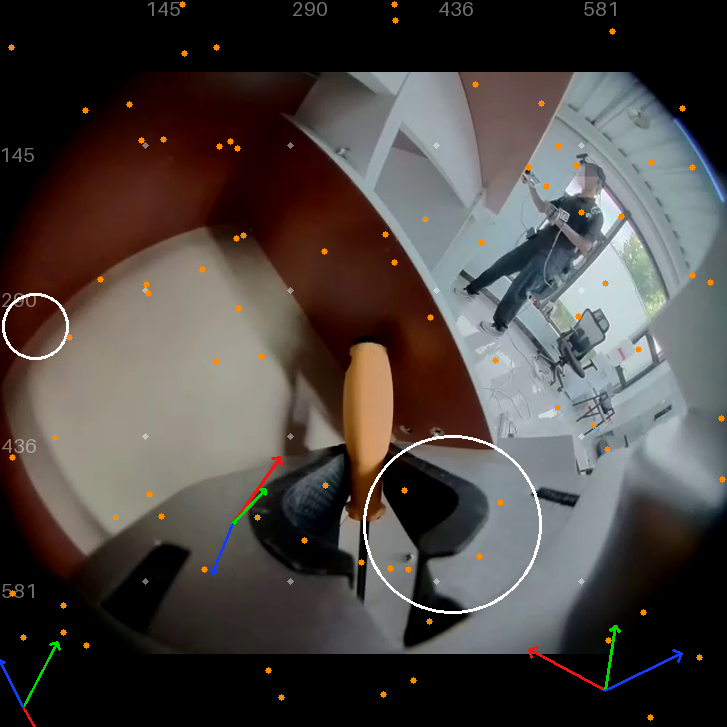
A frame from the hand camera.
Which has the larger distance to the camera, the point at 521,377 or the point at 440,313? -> the point at 521,377
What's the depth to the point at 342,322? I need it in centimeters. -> 12.1 cm
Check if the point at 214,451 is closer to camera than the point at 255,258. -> yes
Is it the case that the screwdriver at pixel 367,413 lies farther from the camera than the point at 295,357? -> no
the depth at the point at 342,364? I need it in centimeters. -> 14.9 cm
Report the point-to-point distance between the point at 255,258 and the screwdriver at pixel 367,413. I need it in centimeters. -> 15.3 cm
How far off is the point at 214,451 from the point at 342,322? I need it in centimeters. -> 12.2 cm
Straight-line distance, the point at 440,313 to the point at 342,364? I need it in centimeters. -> 9.4 cm
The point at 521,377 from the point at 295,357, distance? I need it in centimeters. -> 199.9 cm
